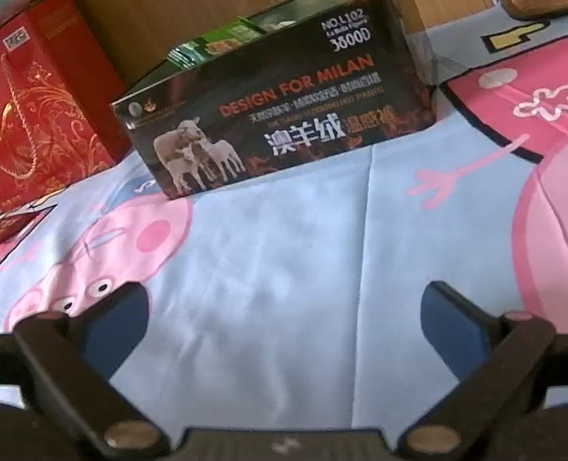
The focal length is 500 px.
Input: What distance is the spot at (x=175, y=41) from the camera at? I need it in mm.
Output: Roughly 536 mm from the viewpoint.
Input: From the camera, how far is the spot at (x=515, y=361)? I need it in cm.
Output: It's 7.3 cm away.
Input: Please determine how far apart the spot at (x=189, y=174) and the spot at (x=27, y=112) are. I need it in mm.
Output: About 271 mm, straight-line.
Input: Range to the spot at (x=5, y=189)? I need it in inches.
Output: Roughly 21.9 in.
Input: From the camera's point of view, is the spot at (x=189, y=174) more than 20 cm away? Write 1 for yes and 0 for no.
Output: 1
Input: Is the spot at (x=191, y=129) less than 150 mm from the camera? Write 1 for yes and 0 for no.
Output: 0
